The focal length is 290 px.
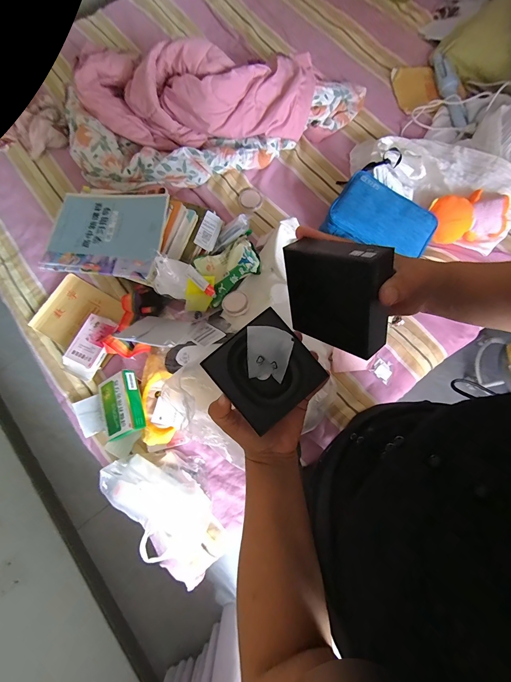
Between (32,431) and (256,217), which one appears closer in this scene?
(256,217)

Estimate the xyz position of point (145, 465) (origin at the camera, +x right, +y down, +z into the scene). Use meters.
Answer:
(-0.261, 0.295, 0.681)

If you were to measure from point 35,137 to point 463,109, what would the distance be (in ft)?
4.48

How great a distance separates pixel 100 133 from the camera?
84.3cm

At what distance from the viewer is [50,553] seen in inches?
41.70

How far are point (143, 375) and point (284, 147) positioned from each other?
84.7 cm

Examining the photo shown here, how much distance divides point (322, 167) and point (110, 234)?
2.203 feet

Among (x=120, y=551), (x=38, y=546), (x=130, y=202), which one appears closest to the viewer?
(x=130, y=202)

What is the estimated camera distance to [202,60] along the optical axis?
0.79m

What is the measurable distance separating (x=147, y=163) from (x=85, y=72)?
0.32 m

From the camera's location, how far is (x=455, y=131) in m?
0.91

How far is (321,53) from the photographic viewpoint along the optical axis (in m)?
1.07

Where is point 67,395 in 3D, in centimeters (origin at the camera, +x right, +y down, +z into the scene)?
(-50.6, 14.7, 76.8)

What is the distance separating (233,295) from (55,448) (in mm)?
1154

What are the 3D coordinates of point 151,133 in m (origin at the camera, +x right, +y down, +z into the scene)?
(-0.337, -0.670, 0.924)

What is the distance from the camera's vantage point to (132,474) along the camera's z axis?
591mm

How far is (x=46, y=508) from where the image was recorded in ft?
3.84

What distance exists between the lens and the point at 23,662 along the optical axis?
0.78 m

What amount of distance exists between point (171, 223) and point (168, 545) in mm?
773

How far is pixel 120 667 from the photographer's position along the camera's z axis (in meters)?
1.01

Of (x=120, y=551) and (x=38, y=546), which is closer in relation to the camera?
(x=38, y=546)

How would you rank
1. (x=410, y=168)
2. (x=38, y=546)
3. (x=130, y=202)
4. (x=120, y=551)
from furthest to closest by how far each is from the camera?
1. (x=120, y=551)
2. (x=38, y=546)
3. (x=410, y=168)
4. (x=130, y=202)
